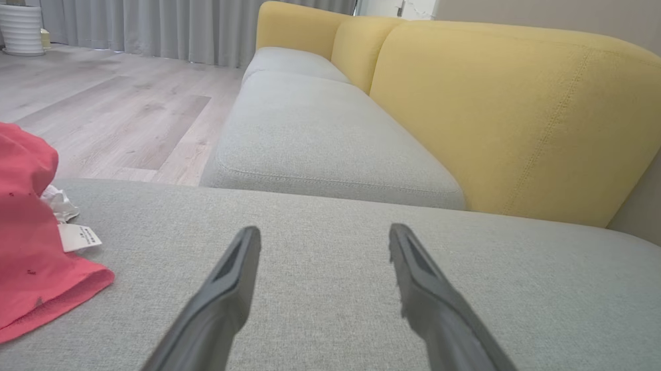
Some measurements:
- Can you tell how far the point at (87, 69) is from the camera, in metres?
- 2.462 m
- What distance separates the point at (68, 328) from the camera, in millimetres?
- 217 mm
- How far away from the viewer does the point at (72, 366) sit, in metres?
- 0.194 m
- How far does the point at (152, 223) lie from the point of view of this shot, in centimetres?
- 34.5 cm
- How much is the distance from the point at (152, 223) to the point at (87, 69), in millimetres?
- 2864 mm
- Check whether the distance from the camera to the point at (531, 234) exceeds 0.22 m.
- yes
